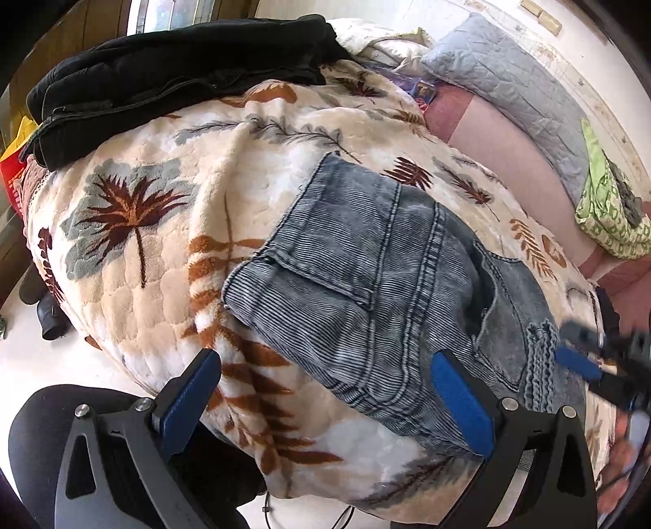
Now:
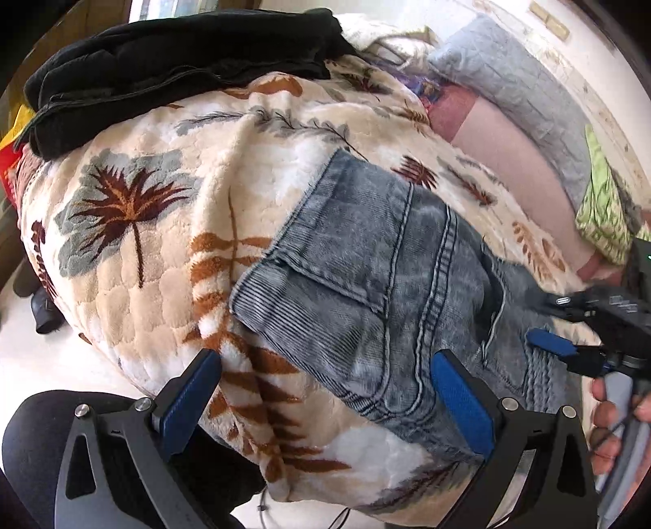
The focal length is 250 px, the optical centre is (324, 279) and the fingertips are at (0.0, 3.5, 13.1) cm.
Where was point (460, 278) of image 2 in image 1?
[448, 273]
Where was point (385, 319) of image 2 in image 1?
[370, 311]
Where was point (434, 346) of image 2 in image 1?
[423, 338]
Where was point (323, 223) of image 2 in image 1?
[311, 223]
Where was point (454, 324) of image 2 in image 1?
[442, 317]
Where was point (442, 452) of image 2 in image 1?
[435, 446]
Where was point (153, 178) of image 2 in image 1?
[154, 186]
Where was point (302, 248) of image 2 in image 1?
[290, 248]
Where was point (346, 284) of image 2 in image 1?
[332, 279]
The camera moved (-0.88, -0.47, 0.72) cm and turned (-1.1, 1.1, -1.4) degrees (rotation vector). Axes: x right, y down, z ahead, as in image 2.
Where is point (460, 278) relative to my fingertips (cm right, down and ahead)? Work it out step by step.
Match in image 1: (448, 273)
Lens distortion: too large to triangulate
Depth ≈ 14.4 cm
Right of the camera ≈ 8.8 cm
Down from the camera ≈ 0.0 cm
Offset = (right, down, depth) - fingertips = (8.8, 0.0, 14.4) - (0.0, 3.5, 13.1) = (8.8, -3.5, 1.3) cm
Between the fingers? no
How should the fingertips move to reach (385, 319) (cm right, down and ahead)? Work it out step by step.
Match in image 1: (370, 311)
Lens distortion: small
Corrected for the turn = (370, 311) rotated by (1.1, -1.1, 1.4) degrees = (364, 307)
Parallax in x = 364 - 385 = -21 px
Pixels from centre = 364 - 324 = 40 px
Depth = (focal length * move right - pixels from centre * move ahead) / parallax = (250 * (-0.88) - 40 * 0.72) / (-21) = (-220 - 28.8) / (-21) = -248.8 / (-21) = 11.8 cm
Right of the camera = (x - centre x) * depth / focal length = (385 - 324) * 11.8 / 250 = 2.9 cm
Down from the camera = (y - centre y) * depth / focal length = (319 - 279) * 11.8 / 250 = 1.9 cm
Offset = (right, down, depth) - fingertips = (2.9, 1.9, 11.8) - (0.0, 3.5, 13.1) = (2.9, -1.6, -1.3) cm
Between the fingers? maybe
